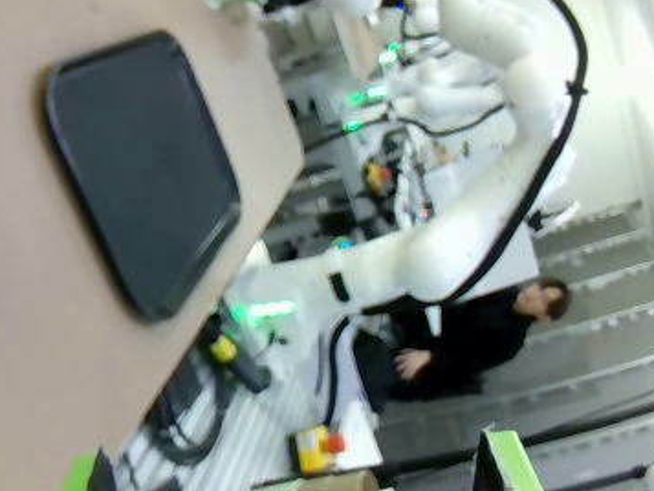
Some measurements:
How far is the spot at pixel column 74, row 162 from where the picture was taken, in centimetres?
53.7 centimetres
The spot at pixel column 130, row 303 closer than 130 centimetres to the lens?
Yes
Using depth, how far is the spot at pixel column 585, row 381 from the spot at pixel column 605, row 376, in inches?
6.0 inches
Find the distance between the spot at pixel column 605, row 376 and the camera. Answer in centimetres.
431.0 centimetres
